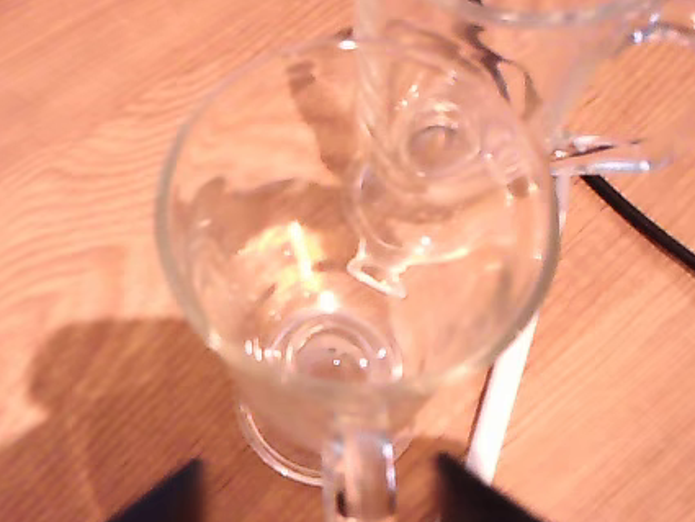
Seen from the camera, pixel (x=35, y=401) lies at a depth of 21 cm.
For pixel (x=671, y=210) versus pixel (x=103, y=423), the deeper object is pixel (x=671, y=210).
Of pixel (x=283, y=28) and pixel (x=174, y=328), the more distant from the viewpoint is pixel (x=283, y=28).
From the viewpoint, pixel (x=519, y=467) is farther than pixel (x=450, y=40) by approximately 7 cm.
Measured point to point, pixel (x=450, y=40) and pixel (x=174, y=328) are 12 cm apart.
